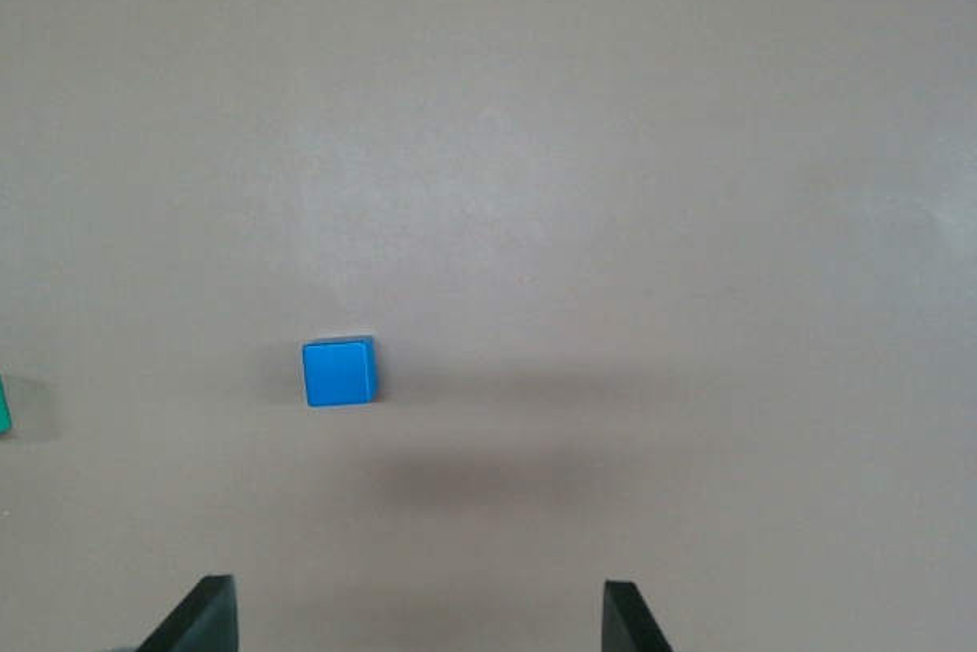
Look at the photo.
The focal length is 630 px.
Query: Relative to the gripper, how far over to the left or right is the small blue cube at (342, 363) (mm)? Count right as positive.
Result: -83
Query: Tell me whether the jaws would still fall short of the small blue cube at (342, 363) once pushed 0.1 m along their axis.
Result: yes
